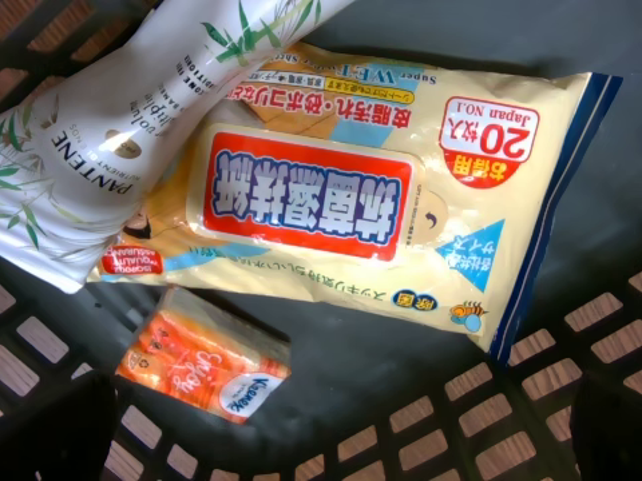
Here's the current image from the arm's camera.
- Judge whether the small orange tissue packet @ (203,364) lies more than 400mm away from the camera.
- No
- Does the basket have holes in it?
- Yes, the dark basket has rows of openings through it.
- Estimate the distance from the camera to the white Pantene sachet @ (134,120). Use a full sentence.
- The camera depth at the white Pantene sachet @ (134,120) is 138mm.
- Estimate depth: the spot at pixel (635,239). Use a full sentence.
- Seen from the camera, the spot at pixel (635,239) lies at a depth of 217mm.
- Tell me the distance between the white Pantene sachet @ (134,120) and the small orange tissue packet @ (203,364). Use a full sentence.
- A string stretched from the white Pantene sachet @ (134,120) to the small orange tissue packet @ (203,364) would measure 126mm.
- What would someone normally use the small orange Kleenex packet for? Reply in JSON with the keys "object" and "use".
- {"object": "small orange Kleenex packet", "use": "carrying tissues for wiping the nose, face or hands"}
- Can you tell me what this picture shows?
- A dark plastic basket holds a white Pantene package with green leaf designs, a large beige and blue pack with Japanese writing, and a small orange Kleenex packet.
